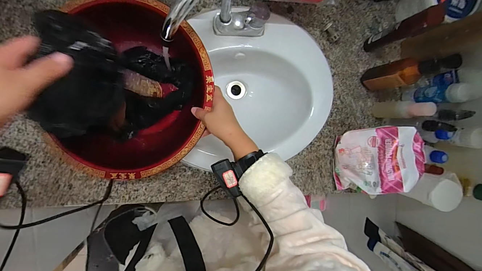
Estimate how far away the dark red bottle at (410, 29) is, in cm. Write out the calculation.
Edge pixels: (363, 48), (447, 7)
Real size ≈ 23.2 cm
Size in the image = √((447 - 363)² + (48 - 7)²) = 93 px
Focal length ≈ 230 px
Distance from the camera = focal length · real size / size in the image = 230 · 23.2 / 93 = 57.4 cm
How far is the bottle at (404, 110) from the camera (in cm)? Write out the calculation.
Edge pixels: (370, 109), (437, 109)
Real size ≈ 17.6 cm
Size in the image = 437 - 370 = 67 px
Distance from the camera = focal length · real size / size in the image = 230 · 17.6 / 67 = 60.4 cm
